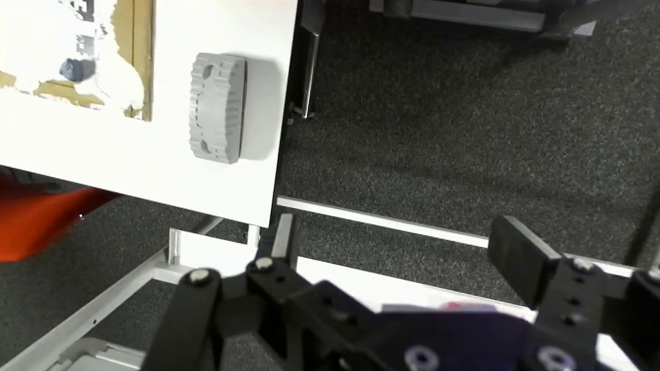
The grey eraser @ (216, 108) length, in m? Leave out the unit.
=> 0.132
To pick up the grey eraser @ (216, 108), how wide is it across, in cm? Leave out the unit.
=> 6.5
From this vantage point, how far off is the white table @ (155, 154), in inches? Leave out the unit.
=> 20.8
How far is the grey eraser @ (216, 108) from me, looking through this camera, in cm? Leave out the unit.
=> 43.1
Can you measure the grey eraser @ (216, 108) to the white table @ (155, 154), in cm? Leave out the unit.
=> 16.2
